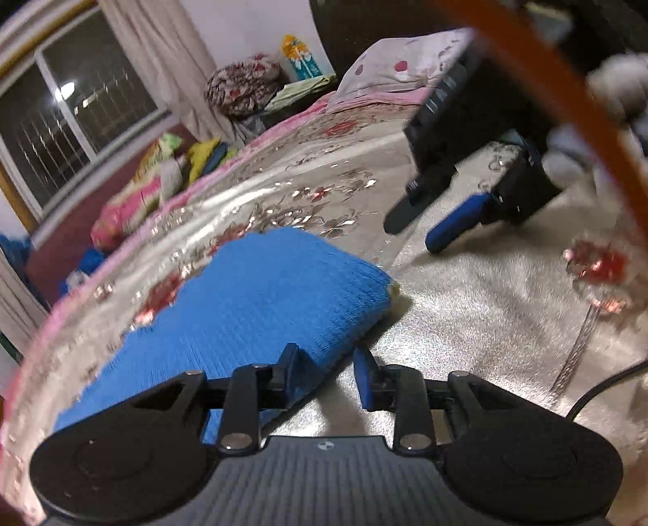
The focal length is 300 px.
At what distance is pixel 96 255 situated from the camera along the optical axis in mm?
1428

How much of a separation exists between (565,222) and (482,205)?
80 mm

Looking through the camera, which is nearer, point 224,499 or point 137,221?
point 224,499

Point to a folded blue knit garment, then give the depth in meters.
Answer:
(258,308), 0.216 meters

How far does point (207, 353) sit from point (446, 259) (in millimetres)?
182

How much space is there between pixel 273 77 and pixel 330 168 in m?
1.61

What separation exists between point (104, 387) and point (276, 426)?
21.2 cm

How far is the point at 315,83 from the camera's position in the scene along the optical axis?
136.2 centimetres

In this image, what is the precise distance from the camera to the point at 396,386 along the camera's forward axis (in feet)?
0.30

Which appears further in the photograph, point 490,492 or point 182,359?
point 182,359

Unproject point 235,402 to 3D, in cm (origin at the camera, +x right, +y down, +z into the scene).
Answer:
(-2.5, 3.8, 7.5)

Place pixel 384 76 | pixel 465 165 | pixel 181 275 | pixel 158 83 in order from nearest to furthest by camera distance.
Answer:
1. pixel 465 165
2. pixel 181 275
3. pixel 384 76
4. pixel 158 83

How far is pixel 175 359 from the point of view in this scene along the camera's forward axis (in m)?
0.21

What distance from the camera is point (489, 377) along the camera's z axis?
128 mm

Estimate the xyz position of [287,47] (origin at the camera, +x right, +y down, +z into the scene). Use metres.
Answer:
(-0.226, -1.347, 1.531)

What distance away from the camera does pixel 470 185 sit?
0.26m

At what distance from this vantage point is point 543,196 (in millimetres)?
150

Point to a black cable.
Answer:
(600,389)

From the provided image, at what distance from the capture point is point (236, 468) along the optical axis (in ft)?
0.16

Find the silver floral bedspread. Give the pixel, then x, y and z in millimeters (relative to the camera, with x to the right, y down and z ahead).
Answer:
(478, 324), at (87, 34, 153)
